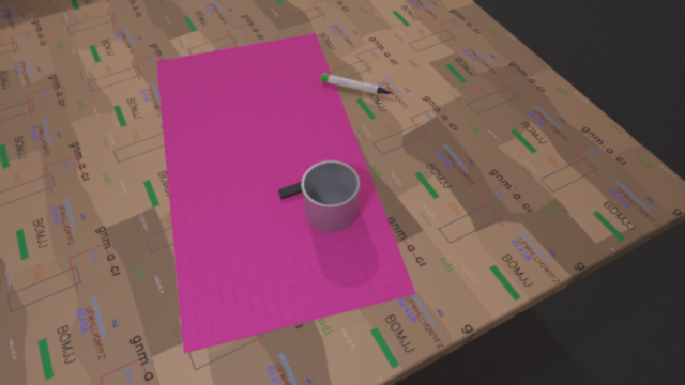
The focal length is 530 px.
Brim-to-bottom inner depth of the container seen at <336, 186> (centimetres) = 4.8
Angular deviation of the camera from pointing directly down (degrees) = 37
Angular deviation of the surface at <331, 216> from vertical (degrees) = 1
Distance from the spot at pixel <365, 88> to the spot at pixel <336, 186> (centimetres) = 18.9
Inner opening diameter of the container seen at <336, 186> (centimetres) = 6.3
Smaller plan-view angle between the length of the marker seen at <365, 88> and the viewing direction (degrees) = 70
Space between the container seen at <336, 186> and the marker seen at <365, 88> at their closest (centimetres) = 18.4
